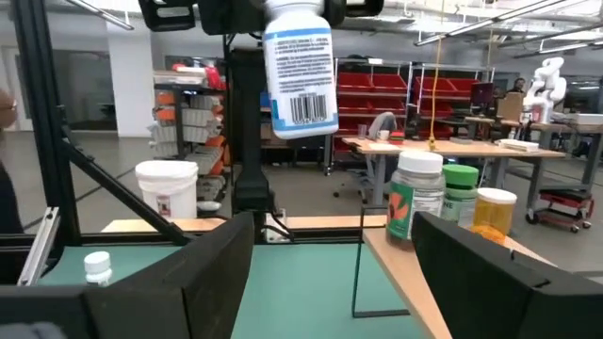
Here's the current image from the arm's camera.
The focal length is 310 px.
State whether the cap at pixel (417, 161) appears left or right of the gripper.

Right

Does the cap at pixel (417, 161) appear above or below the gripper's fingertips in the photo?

Above

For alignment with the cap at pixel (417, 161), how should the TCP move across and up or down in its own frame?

Right: 4.7 inches and down: 2.2 inches

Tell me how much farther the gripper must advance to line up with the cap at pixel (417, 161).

Approximately 9.2 inches

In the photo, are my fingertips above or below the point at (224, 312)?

Above

